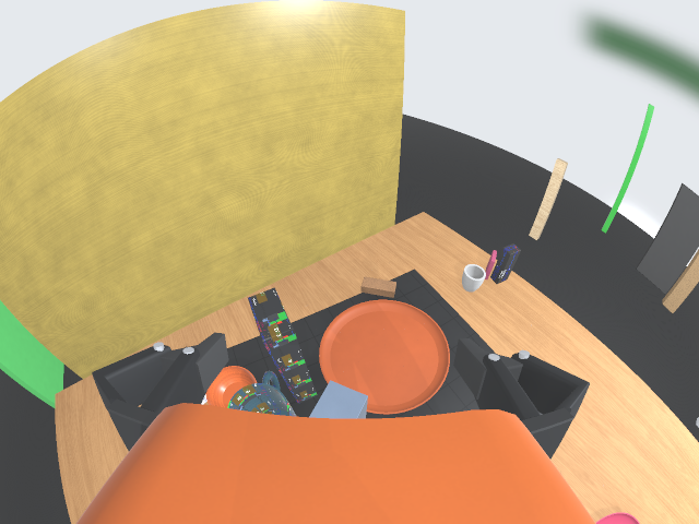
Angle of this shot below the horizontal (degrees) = 43
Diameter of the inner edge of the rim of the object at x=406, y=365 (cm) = 21
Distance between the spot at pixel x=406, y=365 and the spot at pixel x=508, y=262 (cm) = 30
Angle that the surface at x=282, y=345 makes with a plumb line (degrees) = 0
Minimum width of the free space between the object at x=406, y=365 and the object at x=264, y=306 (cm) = 2
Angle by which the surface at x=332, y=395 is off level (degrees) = 0
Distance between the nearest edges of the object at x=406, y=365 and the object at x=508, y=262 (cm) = 20
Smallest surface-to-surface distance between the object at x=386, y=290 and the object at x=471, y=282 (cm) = 14
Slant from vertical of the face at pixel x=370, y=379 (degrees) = 90
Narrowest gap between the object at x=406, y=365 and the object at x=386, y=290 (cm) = 2
